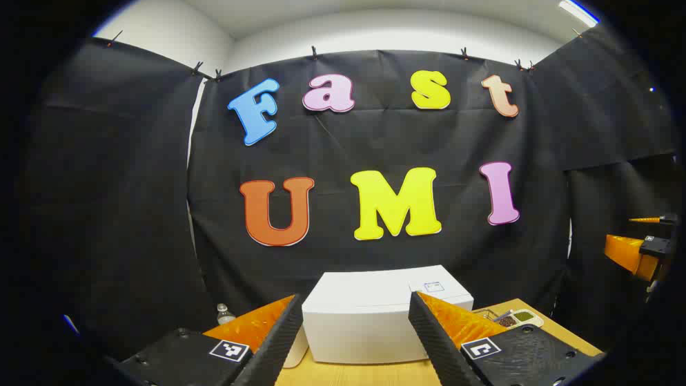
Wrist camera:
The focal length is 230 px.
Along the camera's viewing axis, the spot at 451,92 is 0.82 meters out.
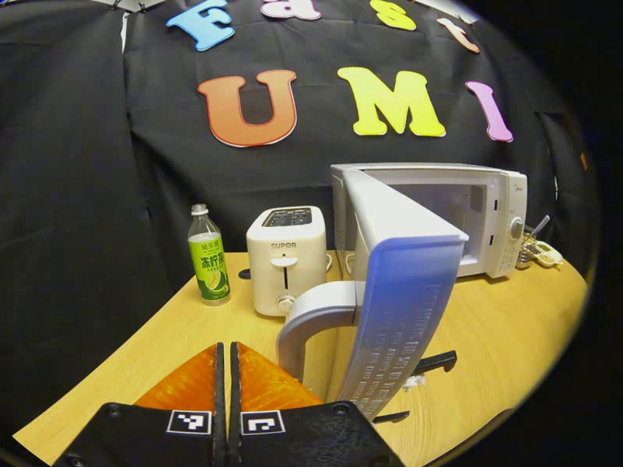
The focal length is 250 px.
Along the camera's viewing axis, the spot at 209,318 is 0.36 meters out.
